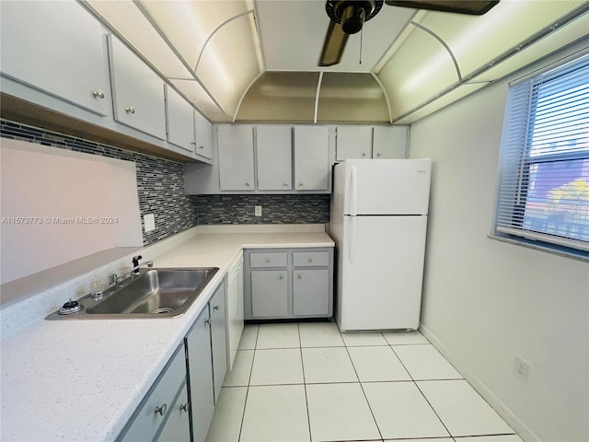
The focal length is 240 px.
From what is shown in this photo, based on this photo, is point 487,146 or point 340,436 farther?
point 487,146

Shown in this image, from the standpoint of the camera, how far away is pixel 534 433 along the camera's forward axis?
130 cm

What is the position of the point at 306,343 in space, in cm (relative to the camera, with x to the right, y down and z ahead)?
(11, 112, 219)

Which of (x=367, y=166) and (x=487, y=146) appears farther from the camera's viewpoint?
(x=367, y=166)

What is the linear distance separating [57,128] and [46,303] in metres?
0.77

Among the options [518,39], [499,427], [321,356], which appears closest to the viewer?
[518,39]

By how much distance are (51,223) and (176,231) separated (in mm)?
1237

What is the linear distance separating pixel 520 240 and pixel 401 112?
4.99 ft

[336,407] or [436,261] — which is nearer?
[336,407]

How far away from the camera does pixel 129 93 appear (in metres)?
1.13

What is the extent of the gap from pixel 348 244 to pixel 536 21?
1692mm

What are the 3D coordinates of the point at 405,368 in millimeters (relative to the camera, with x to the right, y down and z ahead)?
(875, 1166, 1889)

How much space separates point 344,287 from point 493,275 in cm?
111

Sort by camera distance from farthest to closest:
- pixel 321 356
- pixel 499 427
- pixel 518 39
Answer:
pixel 321 356 → pixel 499 427 → pixel 518 39

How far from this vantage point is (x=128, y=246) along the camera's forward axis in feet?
5.26

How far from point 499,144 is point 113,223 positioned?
8.13 feet

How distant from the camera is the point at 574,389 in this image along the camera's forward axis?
1.13m

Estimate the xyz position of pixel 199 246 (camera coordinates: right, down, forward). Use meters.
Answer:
(-0.88, 0.23, 2.21)

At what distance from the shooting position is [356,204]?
212 cm

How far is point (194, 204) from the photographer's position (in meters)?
2.79

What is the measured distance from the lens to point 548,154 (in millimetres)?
1271

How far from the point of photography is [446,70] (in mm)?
1694

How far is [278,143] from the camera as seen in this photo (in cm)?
255
